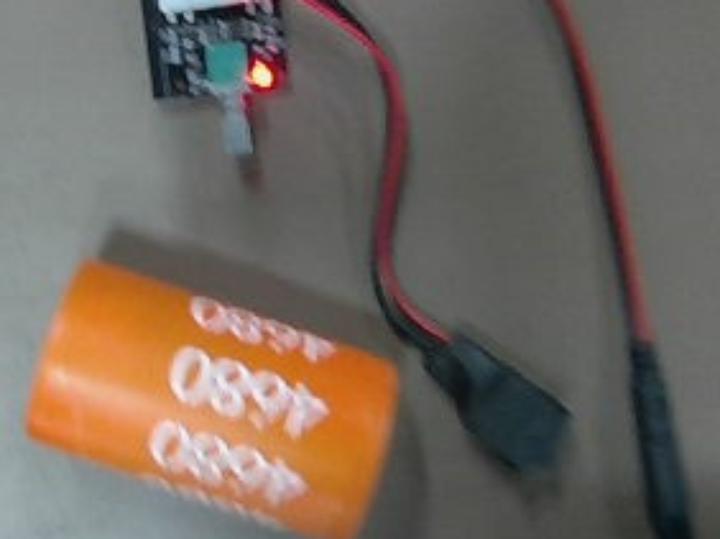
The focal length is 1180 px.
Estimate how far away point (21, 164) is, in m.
0.309
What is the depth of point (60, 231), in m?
0.310
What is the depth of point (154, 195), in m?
0.308
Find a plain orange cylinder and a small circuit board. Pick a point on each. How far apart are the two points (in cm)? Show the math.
Plain orange cylinder: pixel (254, 415), depth ~ 26.8 cm
Small circuit board: pixel (202, 3), depth ~ 29.3 cm
Gap across the image ~ 9.9 cm
Depth gap = 29.3 - 26.8 = 2.5 cm
Total distance = sqrt(gap across the image**2 + depth gap**2) = sqrt(9.9**2 + 2.5**2) = 10.2 cm
